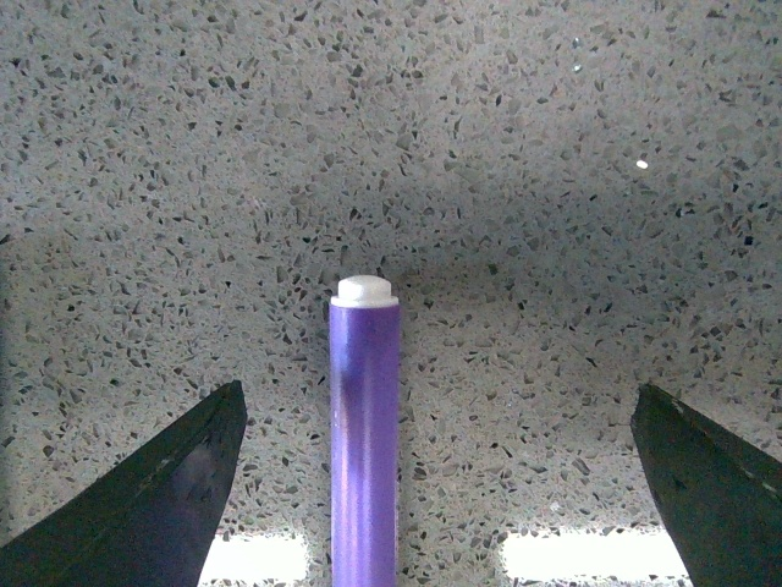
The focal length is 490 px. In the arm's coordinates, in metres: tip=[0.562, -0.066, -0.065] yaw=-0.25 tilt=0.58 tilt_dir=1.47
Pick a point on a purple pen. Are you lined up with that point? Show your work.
Purple pen: at (364, 330)
Where the gripper would land: (433, 393)
Offset right in the picture: about -0.015 m
Offset up in the picture: about 0.015 m
Picture right, in the arm's axes = (cos(yaw), sin(yaw)) = (cos(-0.25), sin(-0.25)) = (0.969, -0.247)
Picture up, in the arm's axes = (-sin(yaw), cos(yaw)) = (0.247, 0.969)
Move = offset right * picture right + offset up * picture up = -0.015 * (0.969, -0.247) + 0.015 * (0.247, 0.969) = (-0.011, 0.018) m
New position = tip + move = (0.562, -0.066) + (-0.011, 0.018) = (0.551, -0.048) m
Distance to move = sqrt((-0.011)^2 + 0.018^2) = 0.021 m
Lined up (within 0.02 m)? 0.021 >= 0.02, so no
